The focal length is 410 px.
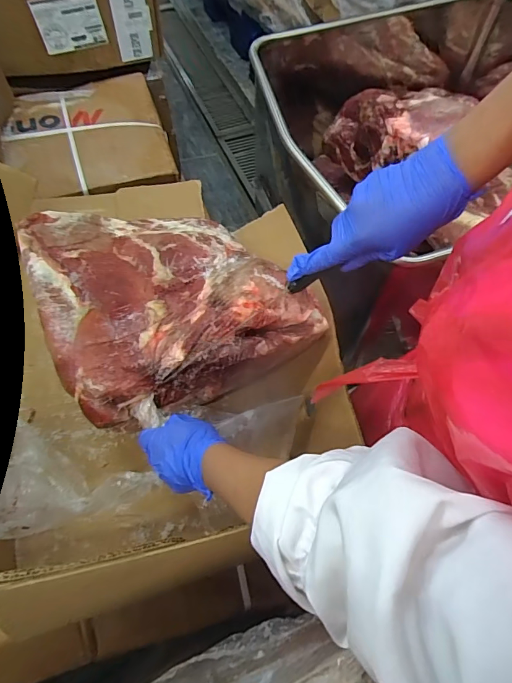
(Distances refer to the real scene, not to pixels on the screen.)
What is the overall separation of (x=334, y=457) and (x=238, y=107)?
193.3cm

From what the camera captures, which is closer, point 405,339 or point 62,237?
point 62,237

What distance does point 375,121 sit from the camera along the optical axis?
2.763 ft

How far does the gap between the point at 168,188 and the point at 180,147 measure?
3.073ft

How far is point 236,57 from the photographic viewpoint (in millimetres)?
2041

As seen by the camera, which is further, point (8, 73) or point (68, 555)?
point (8, 73)

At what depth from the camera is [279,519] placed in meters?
0.270

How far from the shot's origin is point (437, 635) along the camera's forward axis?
0.155m

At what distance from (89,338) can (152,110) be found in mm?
700

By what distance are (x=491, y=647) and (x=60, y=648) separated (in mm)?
555

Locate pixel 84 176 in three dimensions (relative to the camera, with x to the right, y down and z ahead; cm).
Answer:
(-35.4, -34.0, 85.5)

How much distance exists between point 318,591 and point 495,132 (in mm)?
330

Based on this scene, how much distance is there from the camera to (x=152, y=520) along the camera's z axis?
52.4 centimetres

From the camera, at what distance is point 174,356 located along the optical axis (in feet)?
1.651

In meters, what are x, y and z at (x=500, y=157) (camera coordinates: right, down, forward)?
(0.180, -0.136, 0.306)

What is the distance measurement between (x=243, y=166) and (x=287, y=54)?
0.662m

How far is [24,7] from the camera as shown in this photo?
2.892ft

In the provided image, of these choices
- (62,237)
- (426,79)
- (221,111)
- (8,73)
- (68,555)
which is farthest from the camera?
(221,111)

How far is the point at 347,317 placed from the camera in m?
0.993

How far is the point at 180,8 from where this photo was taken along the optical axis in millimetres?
2218

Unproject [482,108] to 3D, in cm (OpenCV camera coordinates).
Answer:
(16.7, -17.2, 30.5)

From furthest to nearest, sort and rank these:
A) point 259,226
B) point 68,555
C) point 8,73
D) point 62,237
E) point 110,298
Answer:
point 8,73
point 259,226
point 62,237
point 110,298
point 68,555

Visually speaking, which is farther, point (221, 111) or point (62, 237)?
point (221, 111)
